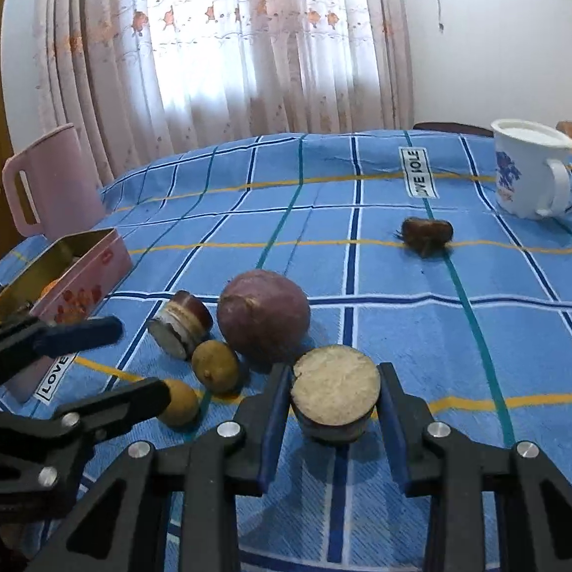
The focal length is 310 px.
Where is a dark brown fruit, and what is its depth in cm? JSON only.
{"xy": [427, 233], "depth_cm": 22.7}
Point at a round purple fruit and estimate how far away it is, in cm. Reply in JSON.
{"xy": [263, 316], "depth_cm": 14.3}
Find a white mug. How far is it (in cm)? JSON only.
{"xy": [528, 175], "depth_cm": 24.8}
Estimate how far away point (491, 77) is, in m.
1.60
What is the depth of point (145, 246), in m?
0.31
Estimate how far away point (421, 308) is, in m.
0.18
